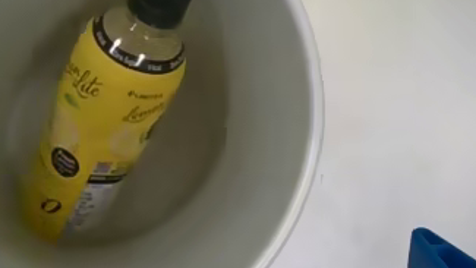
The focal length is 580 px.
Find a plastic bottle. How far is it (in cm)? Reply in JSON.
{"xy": [116, 103], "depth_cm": 31.8}
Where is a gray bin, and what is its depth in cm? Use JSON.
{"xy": [293, 95], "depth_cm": 25.8}
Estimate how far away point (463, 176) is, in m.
0.475
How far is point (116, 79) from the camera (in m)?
0.308
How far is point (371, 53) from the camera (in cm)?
48.7
